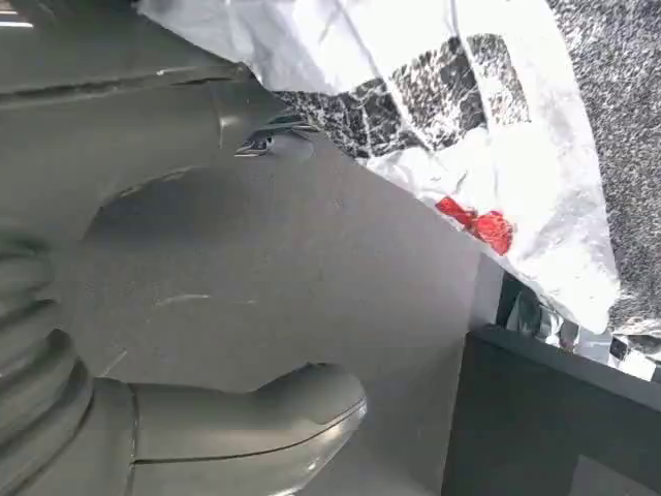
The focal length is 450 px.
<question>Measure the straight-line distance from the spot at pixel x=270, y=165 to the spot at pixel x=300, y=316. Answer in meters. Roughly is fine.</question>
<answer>0.07</answer>
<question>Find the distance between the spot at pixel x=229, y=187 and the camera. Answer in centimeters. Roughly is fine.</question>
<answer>18</answer>
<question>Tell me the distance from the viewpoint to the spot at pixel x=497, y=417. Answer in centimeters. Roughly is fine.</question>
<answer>32</answer>
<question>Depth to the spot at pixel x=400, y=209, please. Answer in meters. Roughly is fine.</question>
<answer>0.25</answer>
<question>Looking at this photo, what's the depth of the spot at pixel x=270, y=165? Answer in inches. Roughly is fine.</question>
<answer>7</answer>
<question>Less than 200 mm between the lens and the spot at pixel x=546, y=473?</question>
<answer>No</answer>
